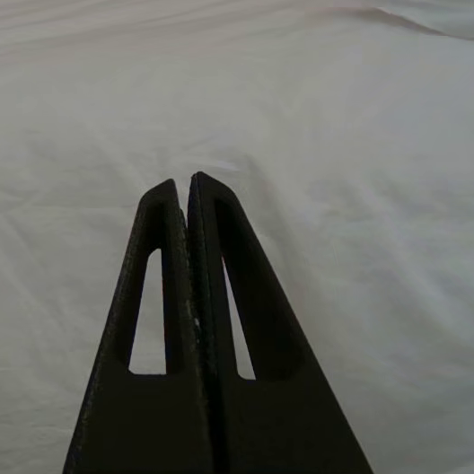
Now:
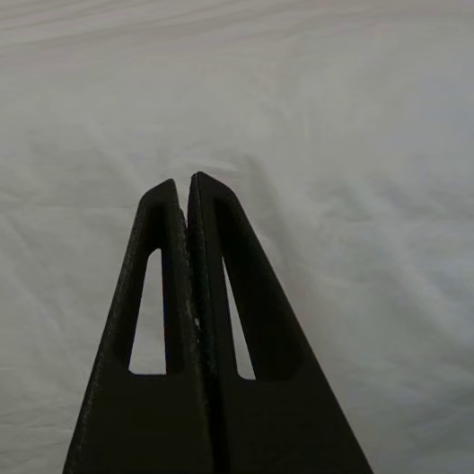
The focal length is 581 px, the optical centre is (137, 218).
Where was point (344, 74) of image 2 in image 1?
[344, 72]
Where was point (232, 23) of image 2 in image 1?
[231, 22]
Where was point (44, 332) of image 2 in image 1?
[44, 332]
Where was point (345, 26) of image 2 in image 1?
[344, 25]
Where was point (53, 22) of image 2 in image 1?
[52, 21]
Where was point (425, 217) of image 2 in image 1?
[425, 216]
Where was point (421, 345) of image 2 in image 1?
[421, 344]
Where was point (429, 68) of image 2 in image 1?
[429, 67]
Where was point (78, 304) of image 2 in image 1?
[78, 304]
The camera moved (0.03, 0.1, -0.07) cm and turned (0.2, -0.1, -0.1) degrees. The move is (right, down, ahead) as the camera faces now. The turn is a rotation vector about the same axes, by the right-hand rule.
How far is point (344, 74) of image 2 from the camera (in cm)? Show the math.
Match in image 1: (344, 72)
Lens distortion: small
Without the rotation = (344, 72) rotated by (-0.2, 0.1, 0.1) degrees = (345, 74)
Shift in x = 345 - 344 = 1 px, too small to triangulate
Depth by eye ~ 46.5 cm
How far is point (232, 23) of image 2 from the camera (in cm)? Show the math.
Match in image 1: (231, 22)
Lens distortion: small
Without the rotation = (231, 22) rotated by (-0.2, 0.1, 0.1) degrees = (232, 24)
Shift in y = 24 - 23 = 1 px, too small to triangulate
Depth by eye ~ 58.4 cm
